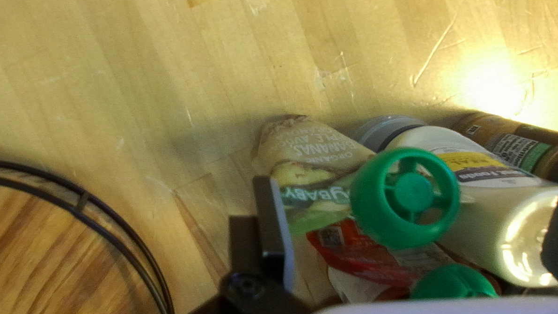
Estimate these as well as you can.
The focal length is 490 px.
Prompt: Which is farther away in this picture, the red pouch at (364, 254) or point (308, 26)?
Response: Point (308, 26) sits farther back.

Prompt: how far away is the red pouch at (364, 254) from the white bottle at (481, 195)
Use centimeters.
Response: Approximately 5.8 cm.

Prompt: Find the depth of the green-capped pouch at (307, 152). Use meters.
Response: The green-capped pouch at (307, 152) sits about 0.245 m away.

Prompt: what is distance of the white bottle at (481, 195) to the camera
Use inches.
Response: Looks like 8.0 in.

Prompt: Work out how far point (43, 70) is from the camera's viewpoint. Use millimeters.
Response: Estimated at 267 mm.

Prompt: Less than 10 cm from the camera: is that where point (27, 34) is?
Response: No

